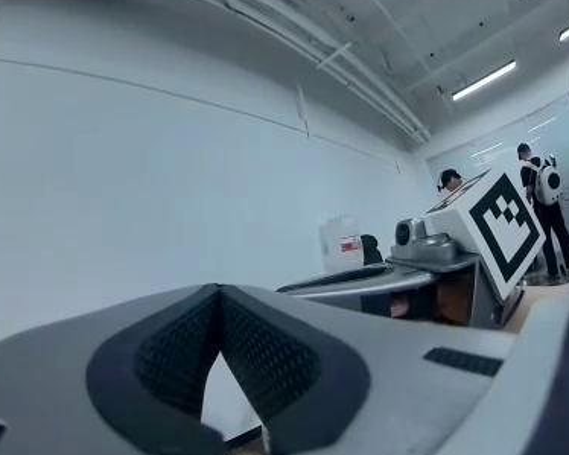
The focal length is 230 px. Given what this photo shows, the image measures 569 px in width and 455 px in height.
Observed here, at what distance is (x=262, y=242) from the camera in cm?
151.3

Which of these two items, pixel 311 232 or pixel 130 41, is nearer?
pixel 130 41

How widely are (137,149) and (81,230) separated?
50.6 cm

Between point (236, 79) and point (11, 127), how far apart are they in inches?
63.02

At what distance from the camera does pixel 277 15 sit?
1.368 meters

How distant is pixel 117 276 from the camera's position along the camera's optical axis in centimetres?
87.2

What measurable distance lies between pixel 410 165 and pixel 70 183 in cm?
540.9

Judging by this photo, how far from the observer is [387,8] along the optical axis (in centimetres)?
214.7

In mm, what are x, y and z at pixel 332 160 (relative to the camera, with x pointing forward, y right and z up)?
(2350, 512, 671)

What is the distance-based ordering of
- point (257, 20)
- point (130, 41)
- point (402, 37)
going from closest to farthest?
1. point (130, 41)
2. point (257, 20)
3. point (402, 37)

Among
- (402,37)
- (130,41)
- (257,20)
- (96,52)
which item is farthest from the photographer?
(402,37)

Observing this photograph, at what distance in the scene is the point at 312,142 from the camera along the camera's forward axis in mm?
2159

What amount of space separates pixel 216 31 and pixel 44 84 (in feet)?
5.109

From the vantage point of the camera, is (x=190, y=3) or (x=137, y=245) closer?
(x=137, y=245)

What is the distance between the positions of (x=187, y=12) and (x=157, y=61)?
2.604 feet

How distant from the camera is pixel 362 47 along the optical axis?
279.0 centimetres

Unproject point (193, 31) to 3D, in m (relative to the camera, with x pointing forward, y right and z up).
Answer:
(1.332, -0.668, 1.595)

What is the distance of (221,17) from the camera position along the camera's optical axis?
1.584 m

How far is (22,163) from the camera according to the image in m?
0.562

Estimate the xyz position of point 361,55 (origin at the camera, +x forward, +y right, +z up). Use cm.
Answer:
(269.6, 121.9, 230.3)

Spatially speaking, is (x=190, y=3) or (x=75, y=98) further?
(x=190, y=3)

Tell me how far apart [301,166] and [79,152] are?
164.8 cm

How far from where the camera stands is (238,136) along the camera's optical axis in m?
1.495
